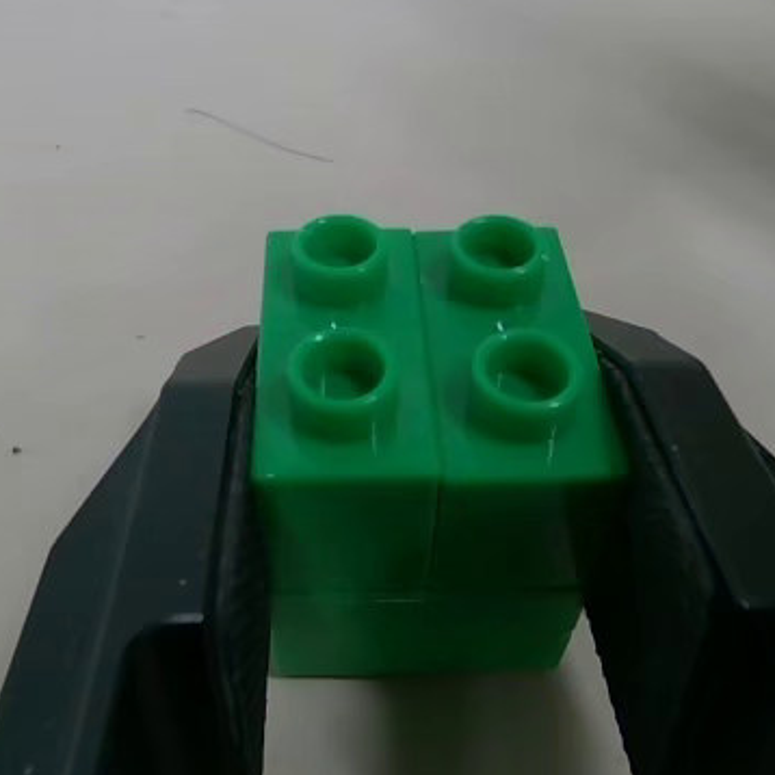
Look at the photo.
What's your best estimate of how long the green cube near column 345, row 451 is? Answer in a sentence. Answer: Physically, the green cube near column 345, row 451 is about 36 mm in length.
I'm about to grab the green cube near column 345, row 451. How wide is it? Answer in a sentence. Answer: Edge to edge, the green cube near column 345, row 451 spans 15 mm.
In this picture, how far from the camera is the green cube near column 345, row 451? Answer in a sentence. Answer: The green cube near column 345, row 451 appears at a camera distance of 70 mm.
